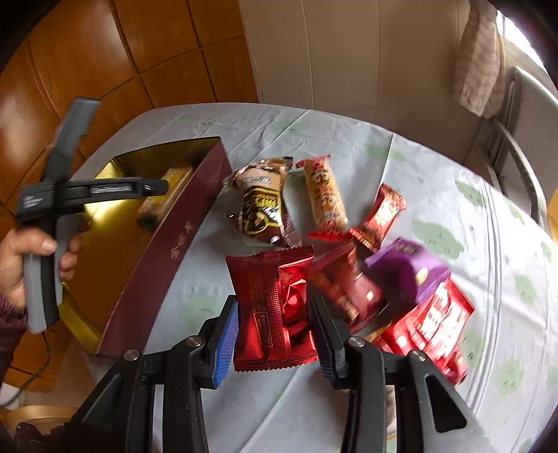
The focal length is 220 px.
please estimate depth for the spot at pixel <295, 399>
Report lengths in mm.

130

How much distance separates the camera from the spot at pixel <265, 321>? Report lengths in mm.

107

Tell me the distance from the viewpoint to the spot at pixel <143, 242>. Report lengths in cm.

23.5

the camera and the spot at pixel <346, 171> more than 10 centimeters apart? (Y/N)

Y.

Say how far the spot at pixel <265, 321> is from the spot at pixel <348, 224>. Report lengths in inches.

5.5

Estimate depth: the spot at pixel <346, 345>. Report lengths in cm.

7.4

